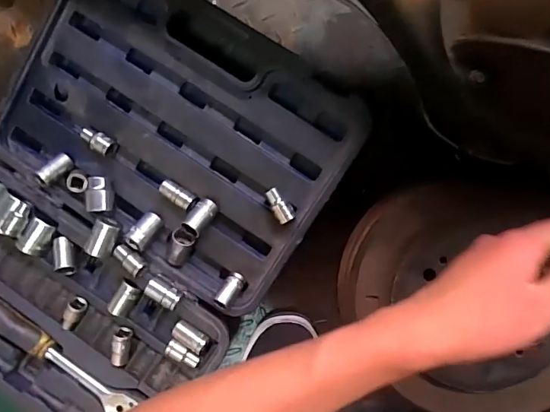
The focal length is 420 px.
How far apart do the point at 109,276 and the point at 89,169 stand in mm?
128

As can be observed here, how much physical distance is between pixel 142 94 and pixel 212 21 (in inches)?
4.42

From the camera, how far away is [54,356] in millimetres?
494

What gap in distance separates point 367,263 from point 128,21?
0.38 m

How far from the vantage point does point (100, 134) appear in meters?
0.48

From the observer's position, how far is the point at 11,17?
20.97 inches

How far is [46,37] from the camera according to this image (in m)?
0.49

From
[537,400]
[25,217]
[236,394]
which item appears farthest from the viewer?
[25,217]

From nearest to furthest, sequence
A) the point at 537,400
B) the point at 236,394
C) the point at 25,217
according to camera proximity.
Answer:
the point at 236,394 → the point at 537,400 → the point at 25,217

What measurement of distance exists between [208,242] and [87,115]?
0.668 feet

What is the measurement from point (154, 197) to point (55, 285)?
0.539 feet

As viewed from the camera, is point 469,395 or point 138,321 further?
point 138,321

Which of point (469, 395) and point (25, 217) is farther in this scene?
point (25, 217)

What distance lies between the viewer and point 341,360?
0.25 metres

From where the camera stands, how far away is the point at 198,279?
1.581ft

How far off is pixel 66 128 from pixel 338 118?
321 mm

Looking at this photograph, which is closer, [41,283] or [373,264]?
[373,264]

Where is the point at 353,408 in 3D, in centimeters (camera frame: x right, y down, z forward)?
(9.7, 25.0, 51.9)

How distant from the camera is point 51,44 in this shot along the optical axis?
19.27 inches

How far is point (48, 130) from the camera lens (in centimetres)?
50.6

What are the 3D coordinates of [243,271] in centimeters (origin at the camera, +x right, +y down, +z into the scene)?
(-3.5, 7.4, 47.8)

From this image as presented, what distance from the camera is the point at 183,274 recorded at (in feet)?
1.58

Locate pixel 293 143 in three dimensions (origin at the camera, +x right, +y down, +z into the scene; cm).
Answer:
(2.0, -6.8, 45.8)
